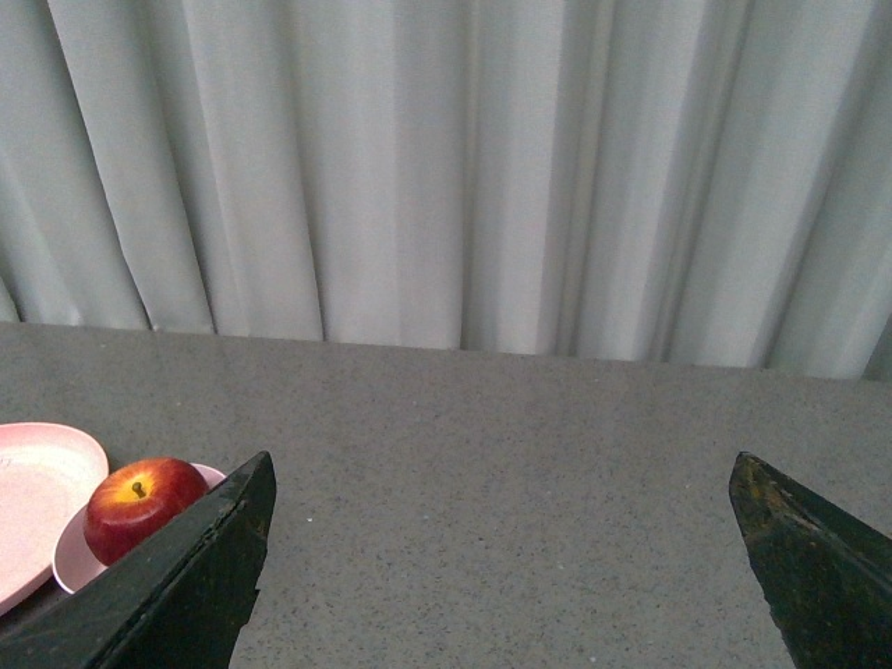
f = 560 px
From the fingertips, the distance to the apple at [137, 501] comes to 33.5 cm.
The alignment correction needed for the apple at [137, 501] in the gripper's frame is 20.7 cm to the left and 19.5 cm down.
